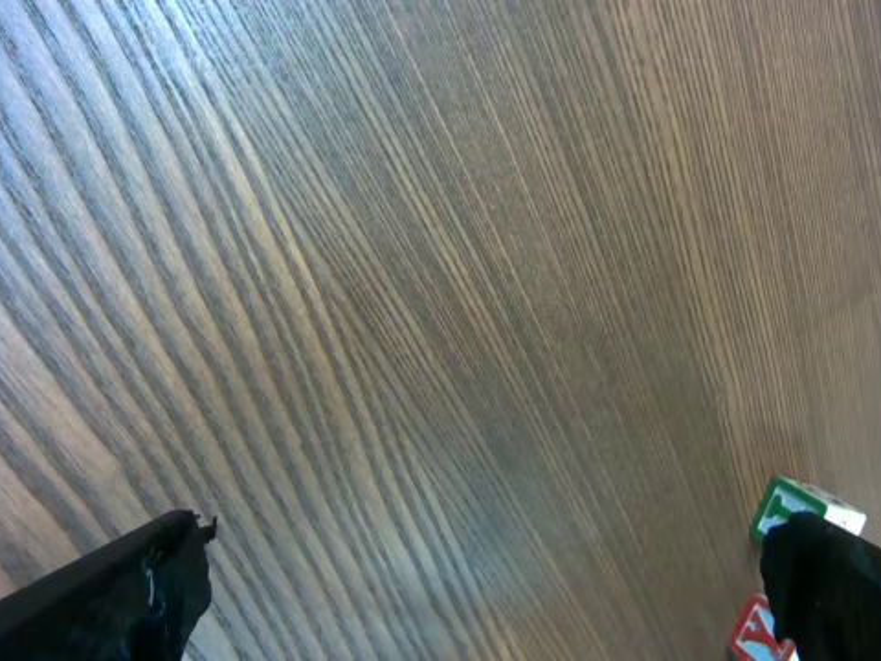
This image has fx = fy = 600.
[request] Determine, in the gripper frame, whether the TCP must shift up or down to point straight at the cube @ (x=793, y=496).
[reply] down
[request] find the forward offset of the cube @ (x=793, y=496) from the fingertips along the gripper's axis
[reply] 13.6cm
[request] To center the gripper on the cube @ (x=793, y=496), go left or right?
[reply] right
